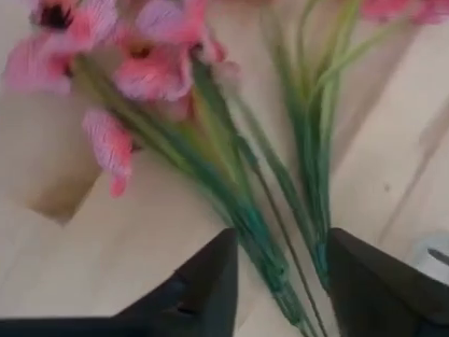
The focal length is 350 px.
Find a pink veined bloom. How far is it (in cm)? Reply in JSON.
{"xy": [109, 136], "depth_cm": 11.7}
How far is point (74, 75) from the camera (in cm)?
12.7
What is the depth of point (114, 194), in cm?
14.6
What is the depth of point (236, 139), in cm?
15.2
